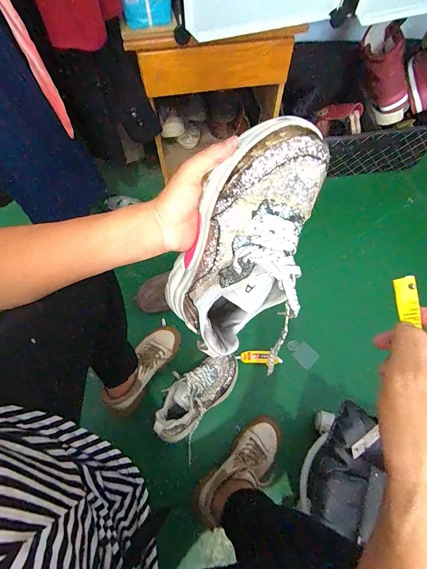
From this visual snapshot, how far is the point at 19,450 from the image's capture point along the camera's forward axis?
29.8 centimetres

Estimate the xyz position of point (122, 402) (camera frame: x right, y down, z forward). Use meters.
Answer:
(-0.212, 0.278, 0.678)

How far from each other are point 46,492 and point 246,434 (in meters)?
0.495

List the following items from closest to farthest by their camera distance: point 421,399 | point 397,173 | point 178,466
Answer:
point 421,399
point 178,466
point 397,173

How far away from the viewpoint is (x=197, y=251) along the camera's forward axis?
33.0 centimetres

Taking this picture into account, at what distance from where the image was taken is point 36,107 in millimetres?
550

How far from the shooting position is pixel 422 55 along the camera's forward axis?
3.287ft

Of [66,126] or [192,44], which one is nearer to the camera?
[66,126]

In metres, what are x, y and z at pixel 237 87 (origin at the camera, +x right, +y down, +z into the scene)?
(0.067, -0.554, 0.813)

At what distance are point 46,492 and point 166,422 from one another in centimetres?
38.2

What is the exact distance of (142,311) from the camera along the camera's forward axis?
2.791 ft

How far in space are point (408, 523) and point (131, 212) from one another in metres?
0.325

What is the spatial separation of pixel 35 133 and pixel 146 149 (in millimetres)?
328

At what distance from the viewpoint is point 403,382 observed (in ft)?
0.566

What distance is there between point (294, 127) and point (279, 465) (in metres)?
0.683

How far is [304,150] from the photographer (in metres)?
0.265

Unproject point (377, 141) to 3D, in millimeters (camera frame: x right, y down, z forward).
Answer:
(578, -505, 1021)

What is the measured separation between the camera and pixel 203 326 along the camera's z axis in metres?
0.310

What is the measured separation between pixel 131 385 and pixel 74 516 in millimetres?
373

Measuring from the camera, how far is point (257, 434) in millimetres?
686

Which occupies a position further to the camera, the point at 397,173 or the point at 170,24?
the point at 397,173

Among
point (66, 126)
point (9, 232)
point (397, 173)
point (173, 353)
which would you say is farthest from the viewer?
point (397, 173)
